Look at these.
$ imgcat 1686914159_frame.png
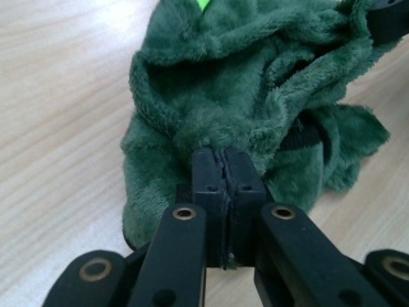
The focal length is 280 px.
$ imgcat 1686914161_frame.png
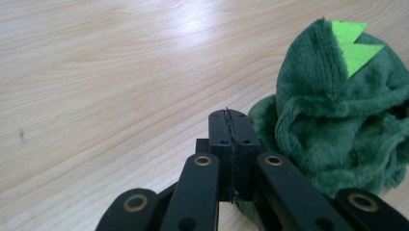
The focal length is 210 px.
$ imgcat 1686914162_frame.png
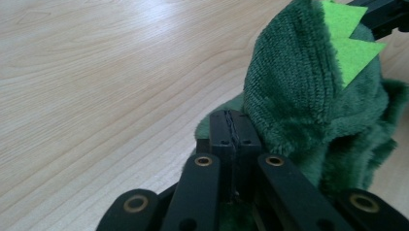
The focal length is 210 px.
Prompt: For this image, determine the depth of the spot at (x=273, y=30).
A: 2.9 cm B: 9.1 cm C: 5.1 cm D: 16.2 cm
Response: B

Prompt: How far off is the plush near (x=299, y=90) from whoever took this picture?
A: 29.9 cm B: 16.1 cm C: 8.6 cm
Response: C

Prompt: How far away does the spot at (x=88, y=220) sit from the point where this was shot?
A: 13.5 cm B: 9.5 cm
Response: A

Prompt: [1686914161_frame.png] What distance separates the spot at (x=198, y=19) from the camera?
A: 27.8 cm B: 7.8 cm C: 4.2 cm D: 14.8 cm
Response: A

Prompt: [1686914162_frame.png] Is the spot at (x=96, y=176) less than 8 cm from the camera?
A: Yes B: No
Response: B

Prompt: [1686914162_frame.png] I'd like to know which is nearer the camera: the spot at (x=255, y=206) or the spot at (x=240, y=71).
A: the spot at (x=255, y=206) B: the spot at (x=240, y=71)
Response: A

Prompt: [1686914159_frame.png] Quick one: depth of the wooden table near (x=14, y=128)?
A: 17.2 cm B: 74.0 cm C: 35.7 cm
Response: A

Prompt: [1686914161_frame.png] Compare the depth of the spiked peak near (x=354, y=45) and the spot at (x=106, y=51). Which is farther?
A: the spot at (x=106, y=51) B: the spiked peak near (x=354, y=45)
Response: A

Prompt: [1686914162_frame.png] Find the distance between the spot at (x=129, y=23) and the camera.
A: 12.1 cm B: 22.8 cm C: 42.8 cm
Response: B

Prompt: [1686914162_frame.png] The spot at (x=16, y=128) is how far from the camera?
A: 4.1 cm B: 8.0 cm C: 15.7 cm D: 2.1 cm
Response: C

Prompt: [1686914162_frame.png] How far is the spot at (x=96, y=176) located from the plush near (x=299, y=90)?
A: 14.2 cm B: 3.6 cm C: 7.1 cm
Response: A

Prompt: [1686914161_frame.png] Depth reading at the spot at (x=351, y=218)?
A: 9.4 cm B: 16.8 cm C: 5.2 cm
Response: C

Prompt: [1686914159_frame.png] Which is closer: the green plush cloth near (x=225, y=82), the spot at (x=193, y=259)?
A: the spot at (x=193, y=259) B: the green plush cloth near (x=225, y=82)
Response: A

